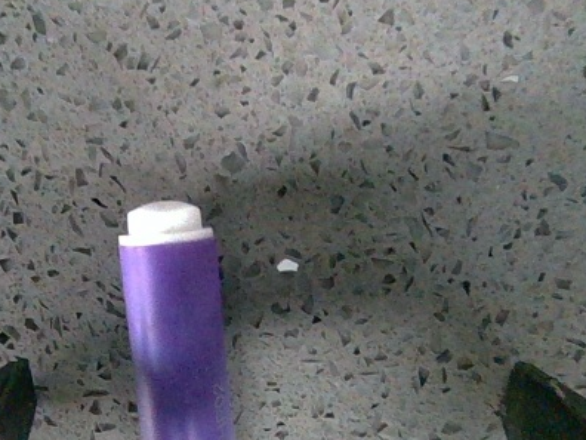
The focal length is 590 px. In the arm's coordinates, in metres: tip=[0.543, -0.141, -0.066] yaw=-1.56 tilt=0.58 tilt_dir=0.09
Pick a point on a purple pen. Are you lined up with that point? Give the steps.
Purple pen: pixel (167, 252)
Going straight down, the gripper lands at: (262, 383)
Error right in the image ≈ -0.016 m
Error up in the image ≈ 0.021 m
Image right, in the arm's axes = (cos(yaw), sin(yaw)) = (cos(-1.56), sin(-1.56)) = (0.011, -1.000)
Image up, in the arm's axes = (-sin(yaw), cos(yaw)) = (1.000, 0.011)
Move = error right × image right + error up × image up = -0.016 × (0.011, -1.000) + 0.021 × (1.000, 0.011) = (0.021, 0.016) m
Goal = tip + move = (0.543, -0.141) + (0.021, 0.016) = (0.564, -0.125) m
Distance to move = √(0.021² + 0.016²) = 0.026 m
Lined up (within 0.02 m)? 0.026 ≥ 0.02, so no
